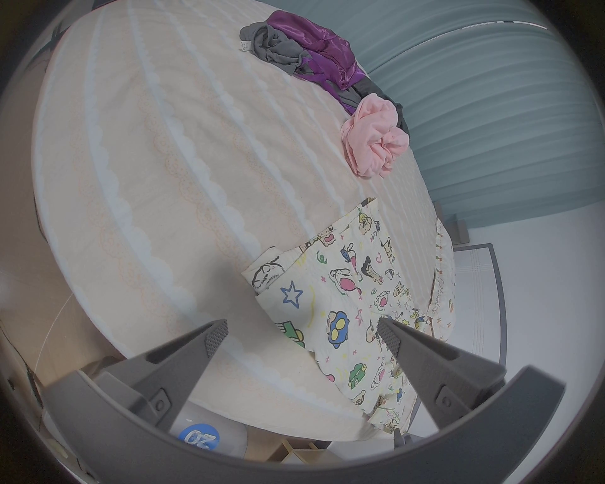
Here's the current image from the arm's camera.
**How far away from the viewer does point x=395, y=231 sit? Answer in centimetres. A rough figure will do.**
40

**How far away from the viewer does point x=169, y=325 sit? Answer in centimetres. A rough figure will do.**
10

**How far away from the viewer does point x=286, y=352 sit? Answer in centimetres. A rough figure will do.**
16

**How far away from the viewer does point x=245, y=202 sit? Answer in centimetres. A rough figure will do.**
16

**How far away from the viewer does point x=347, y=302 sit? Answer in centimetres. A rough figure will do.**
20

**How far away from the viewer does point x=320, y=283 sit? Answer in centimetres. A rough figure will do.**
18

